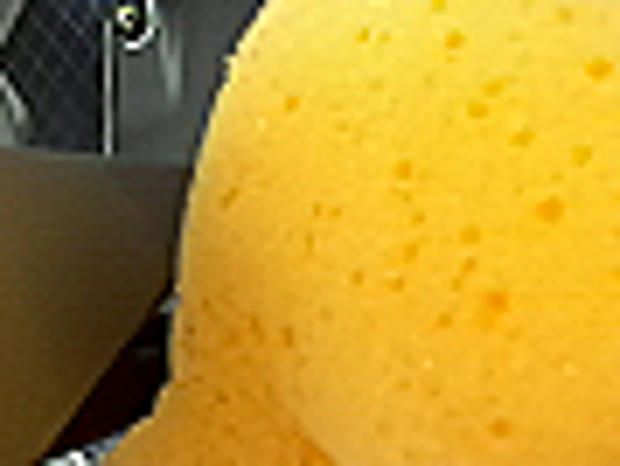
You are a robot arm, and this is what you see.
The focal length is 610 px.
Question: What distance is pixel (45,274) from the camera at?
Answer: That's 13.1 cm.

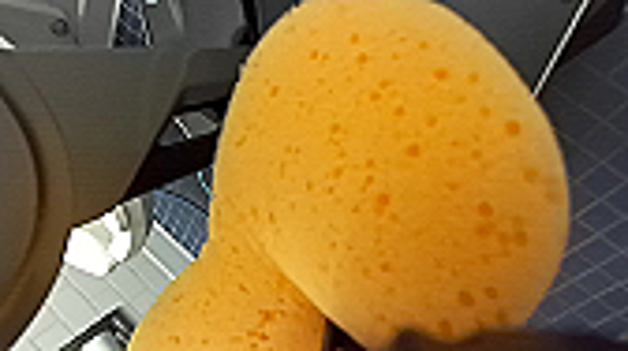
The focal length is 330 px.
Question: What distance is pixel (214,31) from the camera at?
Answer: That's 52.4 cm.

